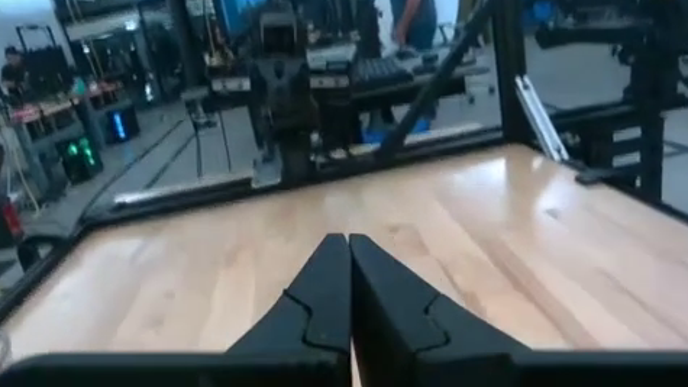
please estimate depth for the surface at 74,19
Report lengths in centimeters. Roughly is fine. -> Looks like 418 cm.
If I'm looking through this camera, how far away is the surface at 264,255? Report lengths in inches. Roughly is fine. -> 22 in.
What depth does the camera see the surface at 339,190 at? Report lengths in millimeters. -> That's 727 mm.
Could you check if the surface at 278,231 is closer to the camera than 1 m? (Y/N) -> Y
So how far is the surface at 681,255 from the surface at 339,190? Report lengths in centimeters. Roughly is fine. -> About 43 cm apart.
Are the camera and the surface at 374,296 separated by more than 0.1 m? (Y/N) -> N
